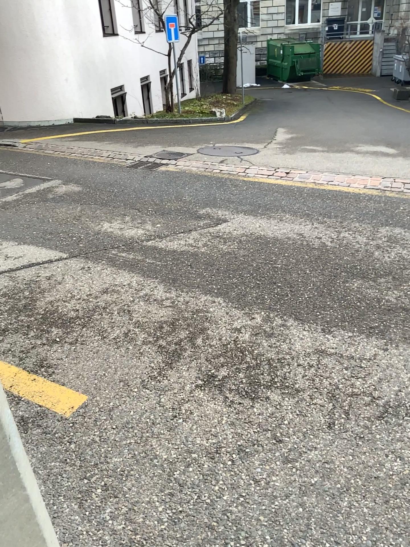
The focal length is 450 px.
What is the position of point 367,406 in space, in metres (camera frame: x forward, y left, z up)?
(2.17, -0.78, -0.66)

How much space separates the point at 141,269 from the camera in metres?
3.51

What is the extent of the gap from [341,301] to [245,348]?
85 cm

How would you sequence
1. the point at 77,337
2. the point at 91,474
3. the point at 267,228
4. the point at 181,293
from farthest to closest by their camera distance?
1. the point at 267,228
2. the point at 181,293
3. the point at 77,337
4. the point at 91,474

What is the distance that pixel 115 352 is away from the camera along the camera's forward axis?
8.47 ft

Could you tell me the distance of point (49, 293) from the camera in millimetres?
3207

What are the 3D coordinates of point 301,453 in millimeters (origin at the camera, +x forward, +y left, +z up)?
(1936, -414, -790)

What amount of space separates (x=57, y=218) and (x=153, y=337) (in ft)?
7.70

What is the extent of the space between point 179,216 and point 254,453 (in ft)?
9.67

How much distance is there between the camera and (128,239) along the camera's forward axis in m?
4.03

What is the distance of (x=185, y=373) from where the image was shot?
2410 millimetres

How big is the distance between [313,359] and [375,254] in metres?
1.54

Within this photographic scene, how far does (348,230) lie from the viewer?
4121mm

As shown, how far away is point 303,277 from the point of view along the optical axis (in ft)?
11.0

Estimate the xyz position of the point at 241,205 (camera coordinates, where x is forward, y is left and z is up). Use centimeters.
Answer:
(477, -39, 66)

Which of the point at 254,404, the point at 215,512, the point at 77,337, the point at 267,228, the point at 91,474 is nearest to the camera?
the point at 215,512

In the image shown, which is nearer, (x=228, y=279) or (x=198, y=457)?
(x=198, y=457)

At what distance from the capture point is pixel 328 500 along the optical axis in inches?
68.5

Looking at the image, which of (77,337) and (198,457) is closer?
(198,457)

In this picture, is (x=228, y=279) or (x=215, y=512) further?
(x=228, y=279)

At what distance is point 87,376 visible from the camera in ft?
7.88

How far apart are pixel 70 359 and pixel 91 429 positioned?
563mm

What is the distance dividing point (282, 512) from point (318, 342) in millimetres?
1120
